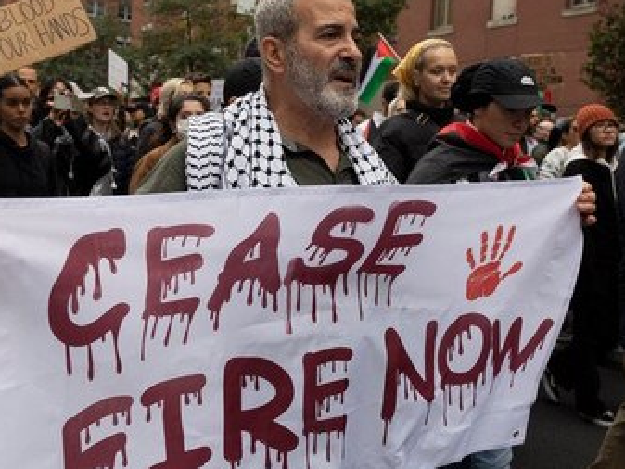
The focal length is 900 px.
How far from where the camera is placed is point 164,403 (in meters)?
2.21

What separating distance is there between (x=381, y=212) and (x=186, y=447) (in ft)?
2.71

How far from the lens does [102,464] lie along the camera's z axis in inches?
84.2

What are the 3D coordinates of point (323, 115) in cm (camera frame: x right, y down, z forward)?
(3, -32, 242)

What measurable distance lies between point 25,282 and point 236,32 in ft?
93.7

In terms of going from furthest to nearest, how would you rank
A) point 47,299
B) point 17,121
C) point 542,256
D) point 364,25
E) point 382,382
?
point 364,25 → point 17,121 → point 542,256 → point 382,382 → point 47,299

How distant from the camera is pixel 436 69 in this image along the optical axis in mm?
4354

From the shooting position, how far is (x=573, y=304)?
621cm

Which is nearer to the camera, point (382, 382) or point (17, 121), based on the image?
point (382, 382)

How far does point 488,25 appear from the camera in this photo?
28.1m

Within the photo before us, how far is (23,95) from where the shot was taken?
505 centimetres

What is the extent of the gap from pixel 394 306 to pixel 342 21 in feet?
2.65

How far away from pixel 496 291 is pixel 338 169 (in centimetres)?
70

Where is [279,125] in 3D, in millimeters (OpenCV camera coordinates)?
(-93, -301, 2479)

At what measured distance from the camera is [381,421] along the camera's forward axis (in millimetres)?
2551

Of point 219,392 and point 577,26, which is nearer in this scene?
point 219,392

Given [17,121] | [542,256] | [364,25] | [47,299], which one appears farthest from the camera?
[364,25]

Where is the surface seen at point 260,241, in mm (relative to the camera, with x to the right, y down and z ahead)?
(-134, 19, 2307)

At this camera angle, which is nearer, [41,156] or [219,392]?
[219,392]

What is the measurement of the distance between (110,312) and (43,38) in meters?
4.27

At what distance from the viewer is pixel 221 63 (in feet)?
94.4

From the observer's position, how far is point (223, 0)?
41536 millimetres

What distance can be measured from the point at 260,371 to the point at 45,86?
6.81 m
